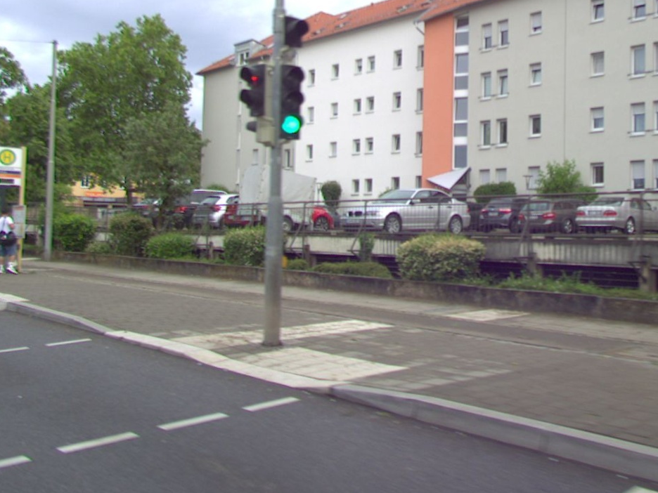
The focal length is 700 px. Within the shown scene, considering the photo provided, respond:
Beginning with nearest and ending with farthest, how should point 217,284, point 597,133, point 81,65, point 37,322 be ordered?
point 37,322 → point 217,284 → point 597,133 → point 81,65

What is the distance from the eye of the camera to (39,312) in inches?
441

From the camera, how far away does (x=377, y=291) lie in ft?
51.1

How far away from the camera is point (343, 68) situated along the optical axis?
4818 centimetres

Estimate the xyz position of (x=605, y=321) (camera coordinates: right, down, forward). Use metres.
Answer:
(4.61, 1.24, 11.24)

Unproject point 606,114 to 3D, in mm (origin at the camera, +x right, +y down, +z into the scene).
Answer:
(13308, -6144, 31898)

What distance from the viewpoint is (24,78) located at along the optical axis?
108 feet

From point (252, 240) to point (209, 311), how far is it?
8.20 meters

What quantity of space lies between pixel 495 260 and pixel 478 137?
80.0ft

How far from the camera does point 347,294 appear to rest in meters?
16.4

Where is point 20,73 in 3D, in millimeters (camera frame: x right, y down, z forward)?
(-13259, -7428, 32618)

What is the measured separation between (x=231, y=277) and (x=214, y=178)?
132 feet

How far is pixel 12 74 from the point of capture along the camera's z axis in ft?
105

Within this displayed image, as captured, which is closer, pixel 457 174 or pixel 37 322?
pixel 37 322

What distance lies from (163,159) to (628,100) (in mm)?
20825

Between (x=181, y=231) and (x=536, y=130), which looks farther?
(x=536, y=130)

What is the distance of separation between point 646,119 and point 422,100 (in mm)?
15684

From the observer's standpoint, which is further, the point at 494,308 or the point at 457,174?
the point at 457,174

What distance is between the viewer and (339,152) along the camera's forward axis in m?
48.4

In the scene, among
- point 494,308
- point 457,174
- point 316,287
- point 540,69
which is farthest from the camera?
point 457,174

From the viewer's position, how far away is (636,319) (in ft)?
36.0

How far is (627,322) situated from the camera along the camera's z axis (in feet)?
36.0

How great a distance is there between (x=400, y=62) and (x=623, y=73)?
1607 cm
